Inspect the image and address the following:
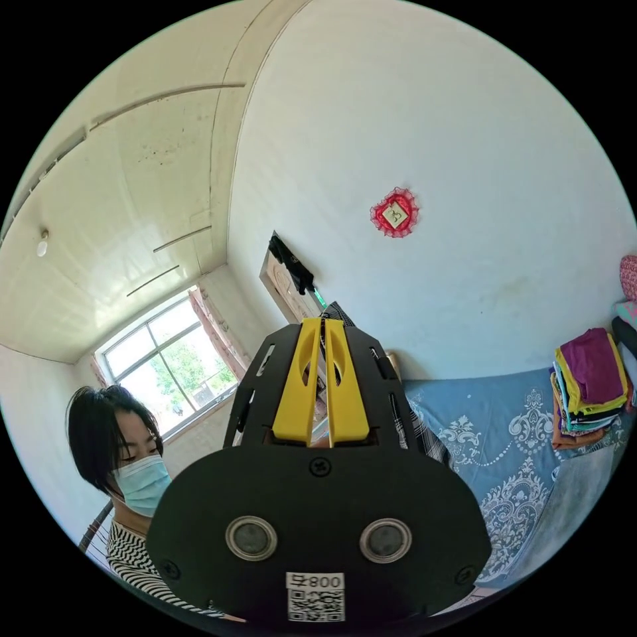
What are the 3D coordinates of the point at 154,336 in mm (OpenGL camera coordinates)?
(-3632, -286, -3165)

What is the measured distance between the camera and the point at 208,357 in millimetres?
3591

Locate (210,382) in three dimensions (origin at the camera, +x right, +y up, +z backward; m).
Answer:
(-2.327, -1.287, -3.529)

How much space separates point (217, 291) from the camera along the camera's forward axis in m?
3.467

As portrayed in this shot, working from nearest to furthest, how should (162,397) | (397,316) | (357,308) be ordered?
(397,316)
(357,308)
(162,397)

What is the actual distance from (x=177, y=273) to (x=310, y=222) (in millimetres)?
2921

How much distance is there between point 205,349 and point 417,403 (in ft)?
13.038

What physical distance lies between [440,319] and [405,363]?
1.967ft

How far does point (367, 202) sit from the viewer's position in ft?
3.283

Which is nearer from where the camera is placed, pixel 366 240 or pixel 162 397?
pixel 366 240

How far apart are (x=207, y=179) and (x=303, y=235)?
140.0 cm

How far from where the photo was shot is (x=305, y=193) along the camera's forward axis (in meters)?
1.269

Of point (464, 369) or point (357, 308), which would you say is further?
point (357, 308)

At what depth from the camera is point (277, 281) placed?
8.447ft

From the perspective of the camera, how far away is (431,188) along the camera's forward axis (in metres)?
0.690

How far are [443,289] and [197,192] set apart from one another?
2.629 m

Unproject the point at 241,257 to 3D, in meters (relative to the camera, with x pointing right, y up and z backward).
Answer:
(-1.266, 1.089, -2.841)

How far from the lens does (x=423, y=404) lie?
1204mm

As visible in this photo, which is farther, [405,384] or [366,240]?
[405,384]

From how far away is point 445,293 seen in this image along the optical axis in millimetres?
958

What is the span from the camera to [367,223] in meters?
1.089

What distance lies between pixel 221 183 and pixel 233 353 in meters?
2.994

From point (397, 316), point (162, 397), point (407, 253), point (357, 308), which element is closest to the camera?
point (407, 253)
